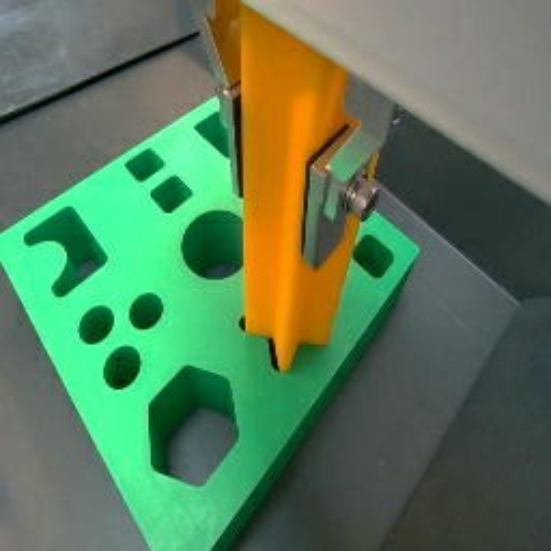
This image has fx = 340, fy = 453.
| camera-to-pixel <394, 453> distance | 23 cm. |
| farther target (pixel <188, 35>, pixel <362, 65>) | Pixel <188, 35>. |
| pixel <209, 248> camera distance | 29 cm. |
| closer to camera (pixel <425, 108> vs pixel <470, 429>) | Pixel <425, 108>. |
